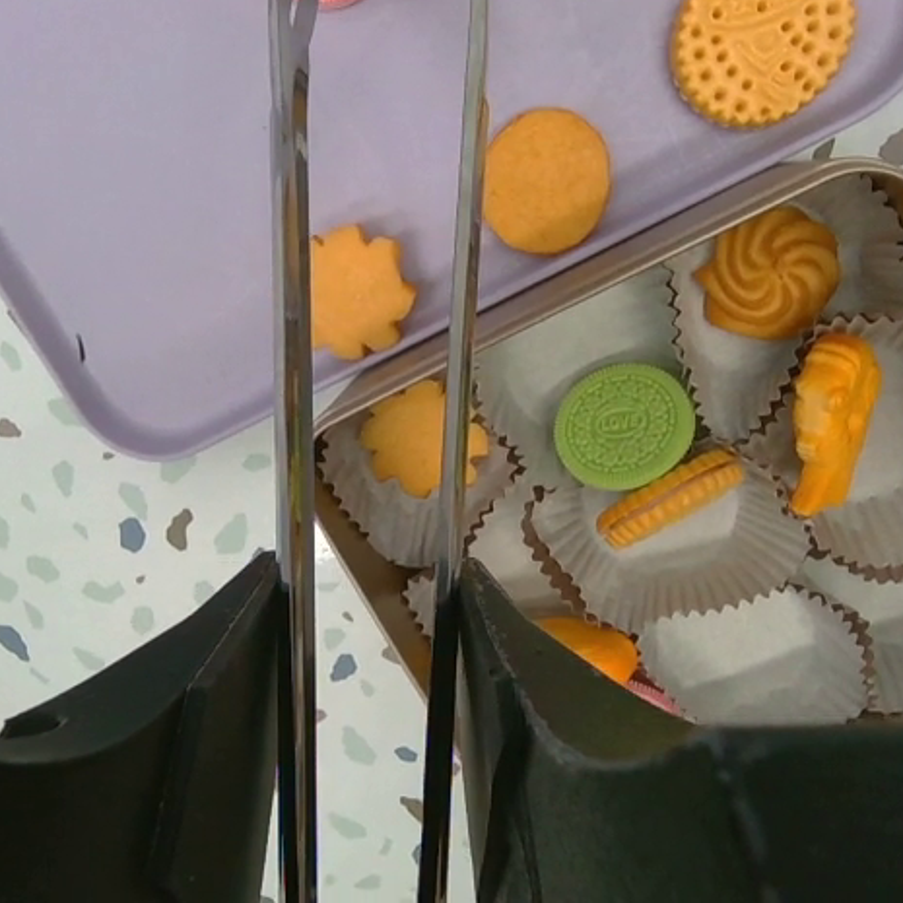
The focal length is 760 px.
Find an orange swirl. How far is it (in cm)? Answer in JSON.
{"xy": [769, 280], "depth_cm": 22.9}
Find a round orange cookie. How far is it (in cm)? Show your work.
Location: (548, 166)
Edges: (546, 109), (546, 253)
Size in pixels = 253 - 109 = 144 px
Physical size ~ 4.3 cm
Depth = focal length * physical size / size in pixels = 760 * 4.3 / 144 = 22.7 cm
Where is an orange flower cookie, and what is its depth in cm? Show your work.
Location: (364, 296)
Edges: (361, 233), (365, 351)
Size in pixels = sqrt((365 - 361)**2 + (351 - 233)**2) = 118 px
Physical size ~ 3.8 cm
Depth = focal length * physical size / size in pixels = 760 * 3.8 / 118 = 24.5 cm
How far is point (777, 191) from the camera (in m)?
0.189
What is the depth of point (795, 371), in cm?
22.4
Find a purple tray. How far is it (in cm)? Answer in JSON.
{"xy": [82, 111], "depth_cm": 25.7}
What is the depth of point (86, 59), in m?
0.252
